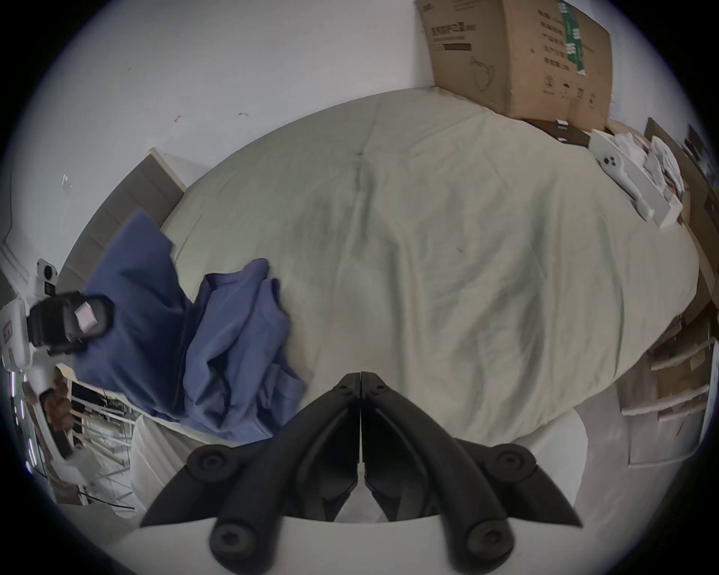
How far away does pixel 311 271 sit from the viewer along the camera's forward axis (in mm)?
244

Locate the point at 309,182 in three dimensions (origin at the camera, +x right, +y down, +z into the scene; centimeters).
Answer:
(-9.2, -19.8, 36.0)

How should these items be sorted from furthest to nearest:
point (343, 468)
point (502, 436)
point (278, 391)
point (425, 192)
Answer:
point (425, 192)
point (278, 391)
point (502, 436)
point (343, 468)

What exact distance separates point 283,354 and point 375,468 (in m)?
0.154

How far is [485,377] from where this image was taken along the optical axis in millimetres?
141

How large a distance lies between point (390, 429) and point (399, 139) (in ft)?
1.544

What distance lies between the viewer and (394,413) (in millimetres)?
67

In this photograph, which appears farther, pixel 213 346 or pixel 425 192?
pixel 425 192

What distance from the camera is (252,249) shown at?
0.305 metres

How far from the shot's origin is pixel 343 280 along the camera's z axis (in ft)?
0.734

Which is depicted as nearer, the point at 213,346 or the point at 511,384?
the point at 511,384

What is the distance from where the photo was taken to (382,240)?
9.15 inches

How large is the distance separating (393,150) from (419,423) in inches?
16.38

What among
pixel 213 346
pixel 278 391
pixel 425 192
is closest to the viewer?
pixel 278 391

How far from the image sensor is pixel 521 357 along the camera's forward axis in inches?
5.38

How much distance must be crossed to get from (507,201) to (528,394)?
228mm

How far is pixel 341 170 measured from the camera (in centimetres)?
34.8

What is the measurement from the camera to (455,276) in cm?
19.2

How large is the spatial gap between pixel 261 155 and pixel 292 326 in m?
0.682

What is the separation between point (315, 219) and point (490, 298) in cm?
24.5

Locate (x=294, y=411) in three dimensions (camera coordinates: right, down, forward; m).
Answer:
(-0.058, 0.110, 0.164)

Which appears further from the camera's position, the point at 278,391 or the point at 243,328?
the point at 243,328

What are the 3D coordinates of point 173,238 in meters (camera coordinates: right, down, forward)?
(-0.603, -0.162, 0.507)
